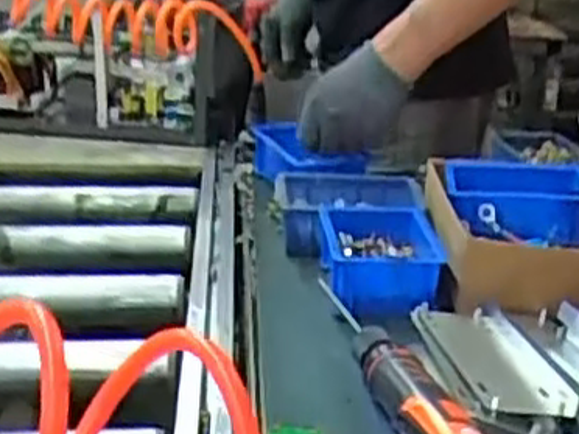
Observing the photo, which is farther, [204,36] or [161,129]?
[161,129]

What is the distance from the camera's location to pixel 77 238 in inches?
46.50

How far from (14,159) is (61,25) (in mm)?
197

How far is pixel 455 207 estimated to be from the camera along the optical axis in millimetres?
1010

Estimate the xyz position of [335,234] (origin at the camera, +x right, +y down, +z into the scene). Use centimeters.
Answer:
(4.4, 1.6, 98.9)

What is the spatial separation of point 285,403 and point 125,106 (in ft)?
3.233

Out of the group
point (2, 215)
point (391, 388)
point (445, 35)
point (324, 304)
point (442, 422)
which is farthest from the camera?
point (2, 215)

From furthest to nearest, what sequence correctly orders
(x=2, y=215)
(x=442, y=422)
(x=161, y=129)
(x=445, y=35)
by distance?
1. (x=161, y=129)
2. (x=2, y=215)
3. (x=445, y=35)
4. (x=442, y=422)

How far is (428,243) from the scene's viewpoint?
38.60 inches

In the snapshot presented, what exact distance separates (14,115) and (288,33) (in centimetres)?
55.9

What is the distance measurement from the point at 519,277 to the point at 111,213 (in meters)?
0.643

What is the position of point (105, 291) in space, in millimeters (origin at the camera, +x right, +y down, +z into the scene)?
(-180, 74, 1033)

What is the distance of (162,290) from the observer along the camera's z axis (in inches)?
40.52

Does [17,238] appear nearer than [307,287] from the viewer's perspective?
No

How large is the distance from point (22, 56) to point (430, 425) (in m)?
1.224

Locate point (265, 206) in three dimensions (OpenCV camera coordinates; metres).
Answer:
(-0.026, -0.012, 1.169)

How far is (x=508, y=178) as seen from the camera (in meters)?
1.047

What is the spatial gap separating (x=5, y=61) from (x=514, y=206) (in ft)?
3.030

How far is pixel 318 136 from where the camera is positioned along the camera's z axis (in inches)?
48.06

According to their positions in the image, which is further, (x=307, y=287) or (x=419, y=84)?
(x=419, y=84)

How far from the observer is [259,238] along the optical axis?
1.076 metres

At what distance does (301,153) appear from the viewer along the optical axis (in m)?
1.238

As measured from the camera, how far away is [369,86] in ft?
3.898
